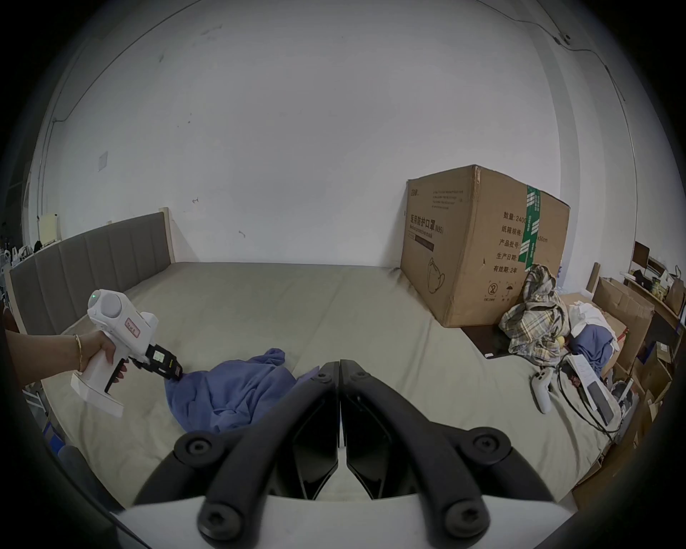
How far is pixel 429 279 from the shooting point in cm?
72.2

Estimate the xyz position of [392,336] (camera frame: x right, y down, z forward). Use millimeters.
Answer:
(138, 171, 537)

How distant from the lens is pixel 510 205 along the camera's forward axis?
435 millimetres

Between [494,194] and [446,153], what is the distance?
66.4 centimetres

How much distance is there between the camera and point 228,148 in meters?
0.879

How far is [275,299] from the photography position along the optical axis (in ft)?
2.298

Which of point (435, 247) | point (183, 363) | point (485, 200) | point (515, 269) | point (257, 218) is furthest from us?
point (257, 218)

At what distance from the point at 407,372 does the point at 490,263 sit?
1.295 feet

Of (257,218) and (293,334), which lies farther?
(257,218)

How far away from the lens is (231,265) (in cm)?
104.1

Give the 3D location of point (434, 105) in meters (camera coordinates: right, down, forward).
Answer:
(0.503, -0.936, 0.787)

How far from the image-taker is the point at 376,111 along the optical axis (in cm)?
82.6

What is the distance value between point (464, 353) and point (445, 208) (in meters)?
0.455

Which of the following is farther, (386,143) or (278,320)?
(386,143)

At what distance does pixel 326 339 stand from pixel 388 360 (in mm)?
171

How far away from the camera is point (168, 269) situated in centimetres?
94.7

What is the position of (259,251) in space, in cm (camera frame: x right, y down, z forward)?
(-48.1, -13.4, 110.2)

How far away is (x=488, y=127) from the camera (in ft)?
2.623

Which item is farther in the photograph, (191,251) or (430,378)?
(191,251)

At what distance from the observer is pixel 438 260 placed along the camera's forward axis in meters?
0.658

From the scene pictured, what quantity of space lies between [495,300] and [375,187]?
30.28 inches

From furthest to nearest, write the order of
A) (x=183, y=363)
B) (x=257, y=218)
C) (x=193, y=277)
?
(x=257, y=218) → (x=193, y=277) → (x=183, y=363)

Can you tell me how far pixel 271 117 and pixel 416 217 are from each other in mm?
929
